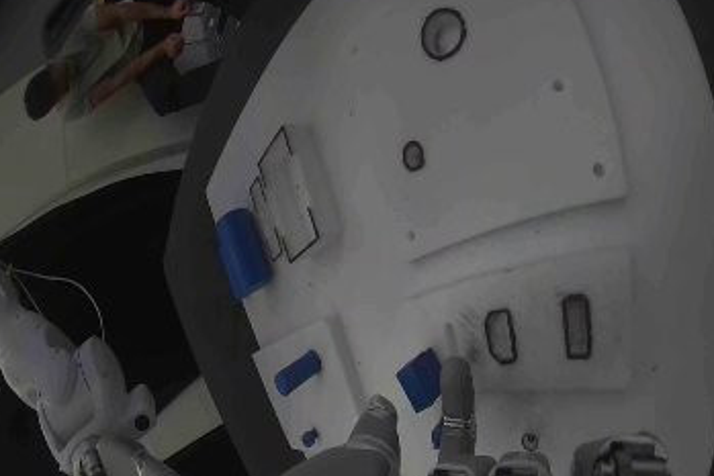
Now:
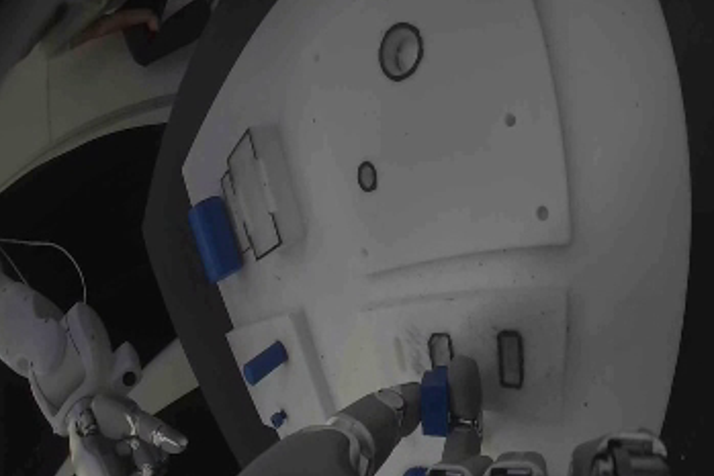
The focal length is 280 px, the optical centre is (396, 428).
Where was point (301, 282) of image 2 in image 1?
[337, 284]
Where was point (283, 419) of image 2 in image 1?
[314, 438]
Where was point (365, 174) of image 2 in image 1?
[410, 154]
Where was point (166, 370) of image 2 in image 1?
[188, 411]
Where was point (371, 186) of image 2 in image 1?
[417, 166]
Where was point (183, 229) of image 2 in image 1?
[205, 254]
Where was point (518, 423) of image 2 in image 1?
[583, 403]
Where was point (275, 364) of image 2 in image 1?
[308, 374]
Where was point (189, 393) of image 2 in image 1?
[206, 434]
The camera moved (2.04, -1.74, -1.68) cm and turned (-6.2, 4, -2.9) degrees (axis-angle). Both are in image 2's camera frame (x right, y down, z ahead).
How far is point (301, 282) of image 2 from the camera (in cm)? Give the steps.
Same point in image 1: (337, 284)
Lens distortion: too large to triangulate
Depth by eye ≈ 19.0 cm
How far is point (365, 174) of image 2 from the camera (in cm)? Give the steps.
Same point in image 1: (410, 154)
Lens distortion: too large to triangulate
Depth by eye ≈ 11.4 cm
